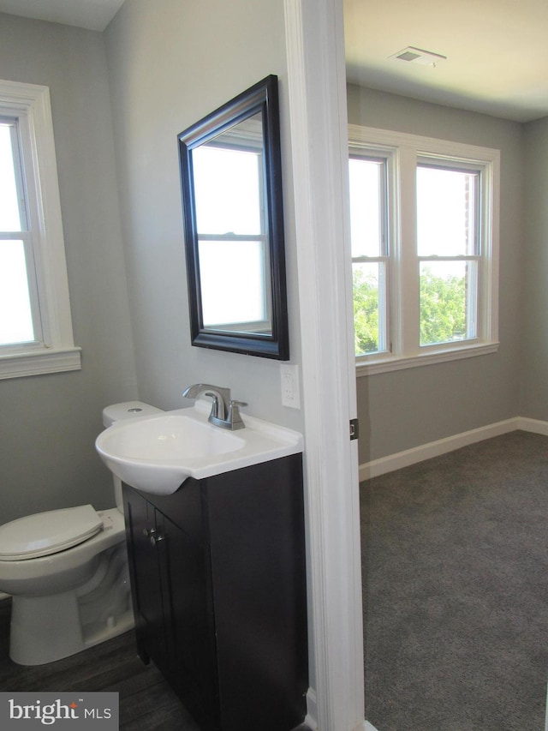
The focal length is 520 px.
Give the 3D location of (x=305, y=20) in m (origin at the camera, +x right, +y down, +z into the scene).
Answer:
(0.08, -0.85, 1.28)

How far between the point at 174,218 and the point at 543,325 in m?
3.49

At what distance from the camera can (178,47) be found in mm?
1867

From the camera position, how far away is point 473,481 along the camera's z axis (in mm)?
3496

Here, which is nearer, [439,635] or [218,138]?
[218,138]

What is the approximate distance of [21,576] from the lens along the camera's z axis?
1.86 meters

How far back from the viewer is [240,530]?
55.9 inches

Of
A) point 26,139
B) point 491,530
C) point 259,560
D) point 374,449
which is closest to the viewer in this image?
point 259,560

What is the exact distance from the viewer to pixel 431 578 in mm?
2383

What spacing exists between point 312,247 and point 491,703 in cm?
153

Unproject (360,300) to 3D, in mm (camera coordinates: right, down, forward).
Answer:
(585, -443, 3553)

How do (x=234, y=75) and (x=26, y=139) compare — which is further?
(x=26, y=139)

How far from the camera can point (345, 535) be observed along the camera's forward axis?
1.49 m

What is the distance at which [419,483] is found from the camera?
136 inches

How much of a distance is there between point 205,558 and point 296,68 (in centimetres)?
128

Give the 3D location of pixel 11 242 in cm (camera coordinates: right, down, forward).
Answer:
(-121, -57, 240)

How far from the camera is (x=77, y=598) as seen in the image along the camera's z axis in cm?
207

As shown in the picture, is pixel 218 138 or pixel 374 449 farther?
pixel 374 449

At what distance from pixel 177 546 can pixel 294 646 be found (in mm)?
466

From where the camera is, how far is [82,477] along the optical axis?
2.60 meters

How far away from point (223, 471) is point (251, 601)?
394 mm

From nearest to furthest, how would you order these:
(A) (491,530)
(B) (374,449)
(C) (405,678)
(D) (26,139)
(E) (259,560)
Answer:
1. (E) (259,560)
2. (C) (405,678)
3. (D) (26,139)
4. (A) (491,530)
5. (B) (374,449)

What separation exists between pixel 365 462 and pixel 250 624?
219cm
